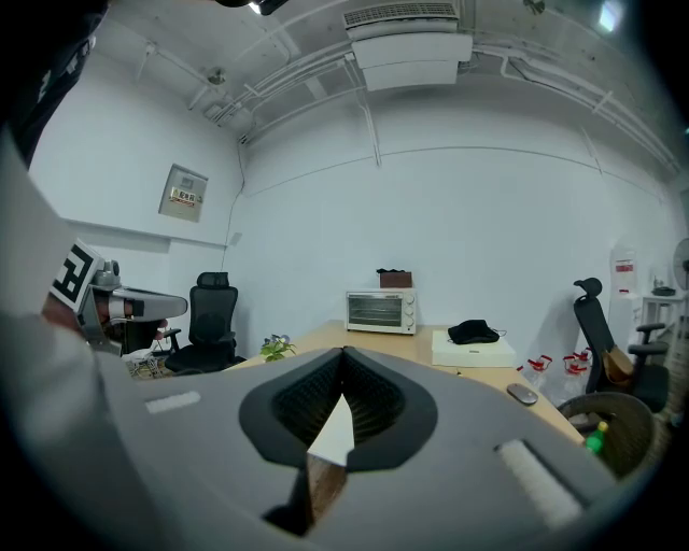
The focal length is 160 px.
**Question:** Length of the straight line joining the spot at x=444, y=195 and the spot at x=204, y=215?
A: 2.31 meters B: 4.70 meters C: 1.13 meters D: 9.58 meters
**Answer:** A

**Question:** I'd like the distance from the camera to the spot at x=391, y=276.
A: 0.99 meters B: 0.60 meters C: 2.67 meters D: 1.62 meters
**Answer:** A

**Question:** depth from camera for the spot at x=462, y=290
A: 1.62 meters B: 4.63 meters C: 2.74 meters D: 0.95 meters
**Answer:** D

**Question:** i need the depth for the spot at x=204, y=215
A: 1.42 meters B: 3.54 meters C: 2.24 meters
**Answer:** A

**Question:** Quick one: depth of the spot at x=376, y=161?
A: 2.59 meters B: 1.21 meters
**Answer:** B

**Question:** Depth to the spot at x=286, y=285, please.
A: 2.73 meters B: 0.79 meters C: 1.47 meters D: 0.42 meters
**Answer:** C

